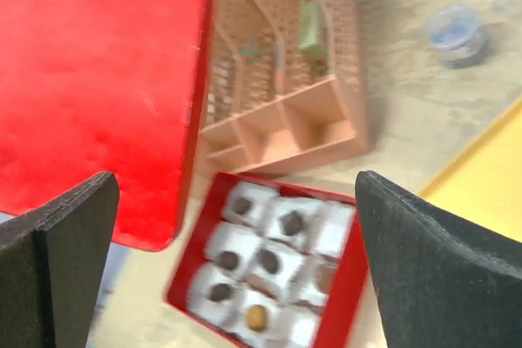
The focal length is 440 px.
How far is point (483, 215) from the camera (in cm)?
43.7
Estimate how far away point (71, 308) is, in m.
0.108
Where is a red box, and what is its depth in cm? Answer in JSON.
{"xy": [352, 268], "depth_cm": 46.5}
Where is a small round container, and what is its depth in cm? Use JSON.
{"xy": [456, 29], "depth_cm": 50.4}
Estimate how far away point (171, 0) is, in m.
0.199
